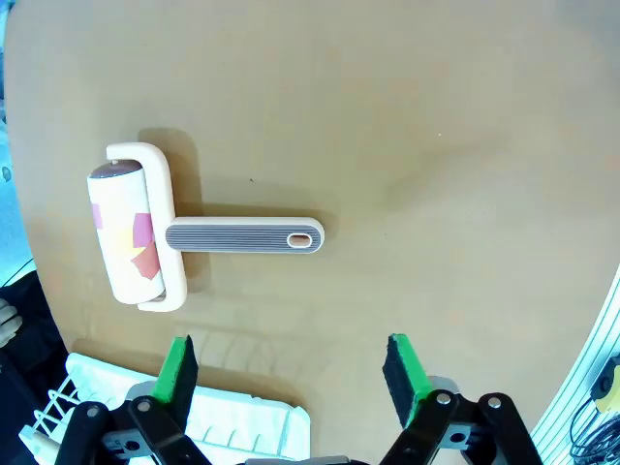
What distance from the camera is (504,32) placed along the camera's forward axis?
17.7cm

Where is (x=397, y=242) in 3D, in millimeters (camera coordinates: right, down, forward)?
(64, 3, 253)

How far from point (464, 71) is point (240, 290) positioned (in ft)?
0.79

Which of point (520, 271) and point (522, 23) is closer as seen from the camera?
point (522, 23)

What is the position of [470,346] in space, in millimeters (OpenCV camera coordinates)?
(142, 96, 283)

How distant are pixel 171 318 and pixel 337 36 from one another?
0.29 metres

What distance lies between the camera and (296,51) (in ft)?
0.68

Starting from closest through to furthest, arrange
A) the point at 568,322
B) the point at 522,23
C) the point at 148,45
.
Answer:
1. the point at 522,23
2. the point at 148,45
3. the point at 568,322

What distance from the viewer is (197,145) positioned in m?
0.24

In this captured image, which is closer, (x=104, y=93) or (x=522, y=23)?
(x=522, y=23)

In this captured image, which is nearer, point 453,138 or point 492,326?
point 453,138

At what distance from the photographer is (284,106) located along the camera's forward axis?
224 mm

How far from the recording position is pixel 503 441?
0.233ft

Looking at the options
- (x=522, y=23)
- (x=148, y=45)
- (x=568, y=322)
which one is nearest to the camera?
(x=522, y=23)

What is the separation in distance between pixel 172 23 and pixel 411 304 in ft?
0.92

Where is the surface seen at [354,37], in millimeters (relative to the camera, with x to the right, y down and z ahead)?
(27, -128, 197)

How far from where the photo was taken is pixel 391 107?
0.21 m

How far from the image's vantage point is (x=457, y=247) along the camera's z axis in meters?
0.25

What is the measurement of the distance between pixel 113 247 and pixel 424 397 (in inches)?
9.04

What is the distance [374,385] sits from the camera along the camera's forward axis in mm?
320

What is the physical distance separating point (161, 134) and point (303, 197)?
0.390ft

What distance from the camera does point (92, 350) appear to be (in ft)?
1.24

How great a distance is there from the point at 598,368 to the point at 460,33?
51.7 centimetres
